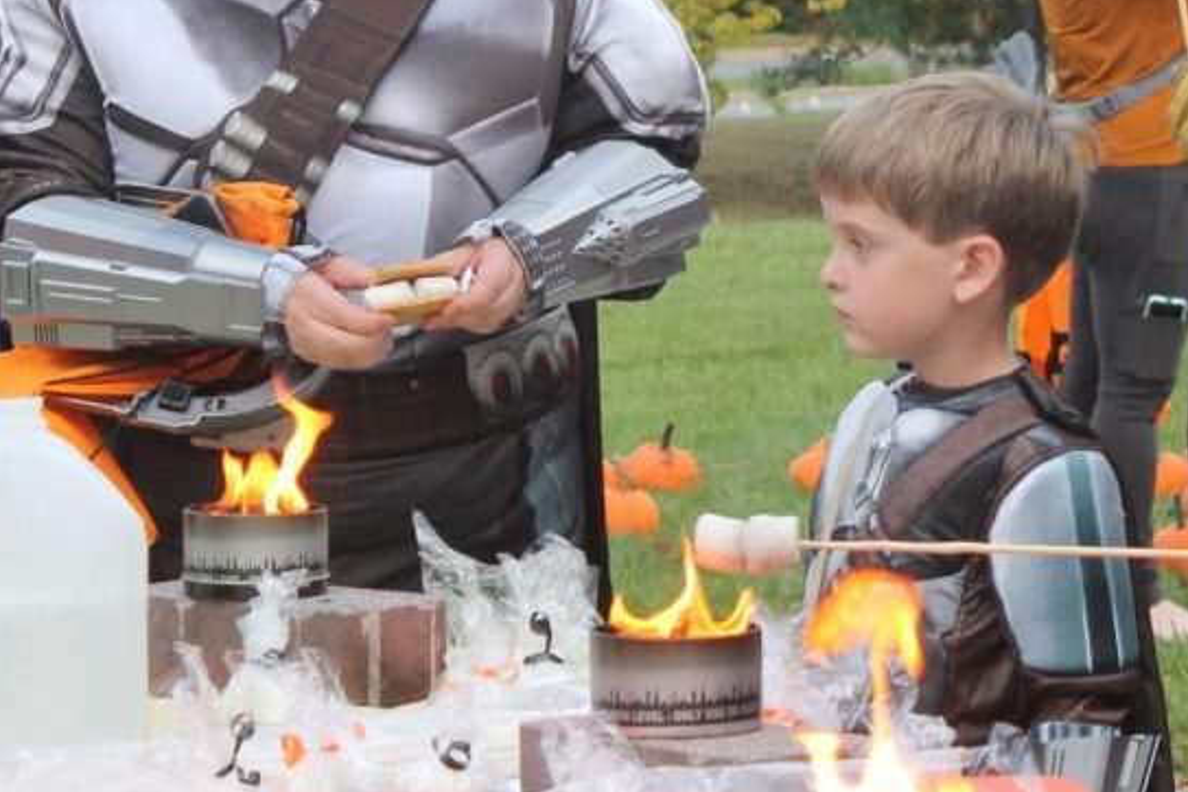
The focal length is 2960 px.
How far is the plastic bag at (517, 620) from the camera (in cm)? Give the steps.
Edges: (416, 516), (580, 700)
Actual size ≈ 22.1 cm
Apparent size = √((580 − 416)² + (700 − 516)²) = 246 px
Distance from the camera = focal length × actual size / apparent size = 2960 × 22.1 / 246 = 265.9 cm
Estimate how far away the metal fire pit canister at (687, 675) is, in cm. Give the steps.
Edges: (589, 684), (763, 682)
Actual size ≈ 11.7 cm
Apparent size = √((763 − 589)² + (684 − 682)²) = 174 px
Distance from the camera = focal length × actual size / apparent size = 2960 × 11.7 / 174 = 199.0 cm
